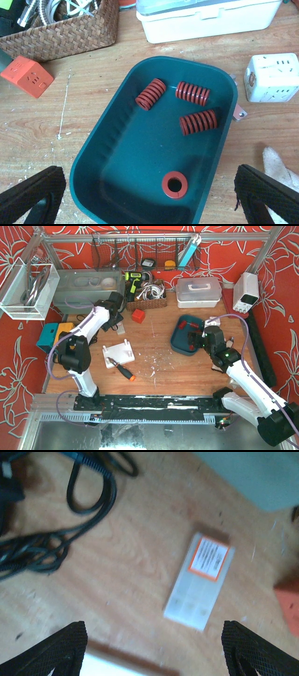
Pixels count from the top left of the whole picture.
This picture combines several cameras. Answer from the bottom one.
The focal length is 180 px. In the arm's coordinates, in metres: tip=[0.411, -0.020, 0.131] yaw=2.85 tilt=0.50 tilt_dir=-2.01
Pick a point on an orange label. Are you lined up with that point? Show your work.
Orange label: at (209, 558)
Where the gripper would land: (146, 600)
Error right in the image: about 0.066 m
Error up in the image: about 0.047 m
Image right, in the arm's axes = (cos(yaw), sin(yaw)) = (cos(2.85), sin(2.85)) = (-0.958, 0.287)
Image up, in the arm's axes = (-sin(yaw), cos(yaw)) = (-0.287, -0.958)
Move = error right * image right + error up * image up = 0.066 * (-0.958, 0.287) + 0.047 * (-0.287, -0.958) = (-0.077, -0.026) m
Target = tip + move = (0.411, -0.020) + (-0.077, -0.026) = (0.334, -0.046) m
Distance to move = sqrt((-0.077)^2 + (-0.026)^2) = 0.081 m
Lined up (within 0.02 m)? 0.081 >= 0.02, so no
